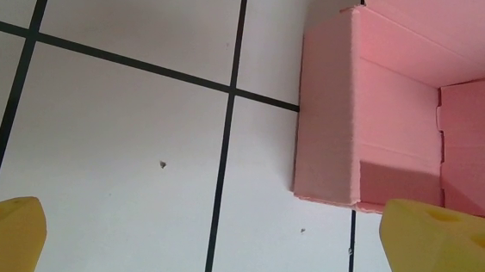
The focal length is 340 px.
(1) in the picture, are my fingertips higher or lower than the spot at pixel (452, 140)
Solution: In the picture, the fingertips appear lower than the spot at pixel (452, 140).
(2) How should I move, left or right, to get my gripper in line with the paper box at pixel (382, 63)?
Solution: Right for the paper box at pixel (382, 63).
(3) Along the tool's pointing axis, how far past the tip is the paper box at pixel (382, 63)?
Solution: Approx. 15.4 centimeters.
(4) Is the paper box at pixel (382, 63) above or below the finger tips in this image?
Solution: In the image, the paper box at pixel (382, 63) is above the finger tips.
